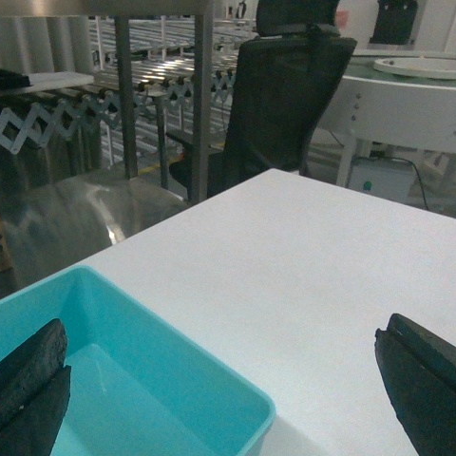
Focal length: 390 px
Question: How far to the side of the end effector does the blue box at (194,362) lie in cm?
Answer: 0.8 centimetres left

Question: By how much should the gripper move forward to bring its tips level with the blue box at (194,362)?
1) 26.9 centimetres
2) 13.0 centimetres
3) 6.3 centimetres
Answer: 2

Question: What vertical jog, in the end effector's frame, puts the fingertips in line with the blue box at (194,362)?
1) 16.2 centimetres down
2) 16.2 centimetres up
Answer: 1

